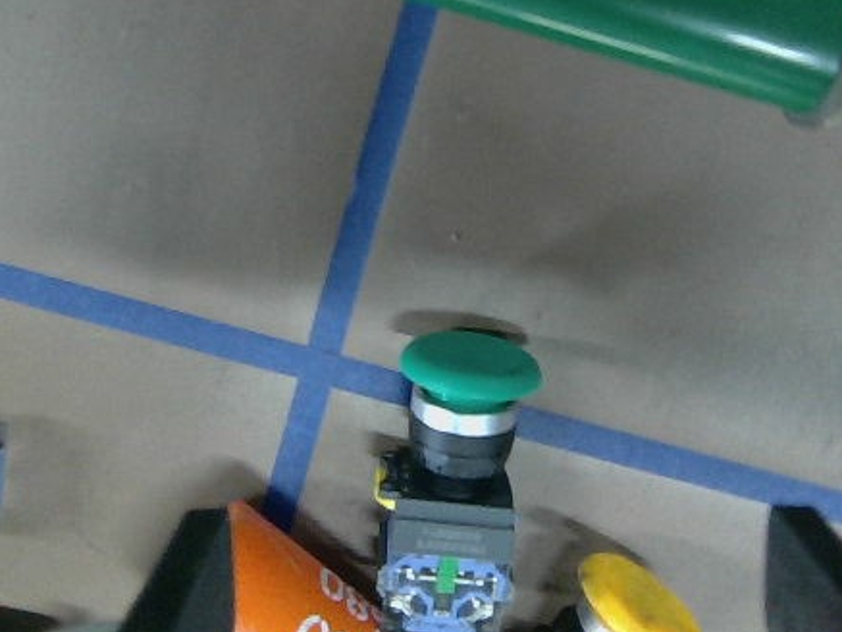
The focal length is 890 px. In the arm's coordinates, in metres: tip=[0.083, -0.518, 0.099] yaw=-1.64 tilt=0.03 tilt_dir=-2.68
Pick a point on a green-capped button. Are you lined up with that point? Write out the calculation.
Green-capped button: at (471, 370)
Spot straight below the gripper: (478, 389)
Offset right in the picture ≈ -0.001 m
Offset up in the picture ≈ 0.003 m
Picture right, in the arm's axes = (cos(yaw), sin(yaw)) = (cos(-1.64), sin(-1.64)) = (-0.069, -0.998)
Picture up, in the arm's axes = (-sin(yaw), cos(yaw)) = (0.998, -0.069)
Move = offset right · picture right + offset up · picture up = -0.001 · (-0.069, -0.998) + 0.003 · (0.998, -0.069) = (0.003, 0.001) m
Goal = tip + move = (0.083, -0.518) + (0.003, 0.001) = (0.086, -0.517) m
Distance to move = √(0.003² + 0.001²) = 0.003 m
Lined up (within 0.02 m)? 0.003 < 0.02, so yes
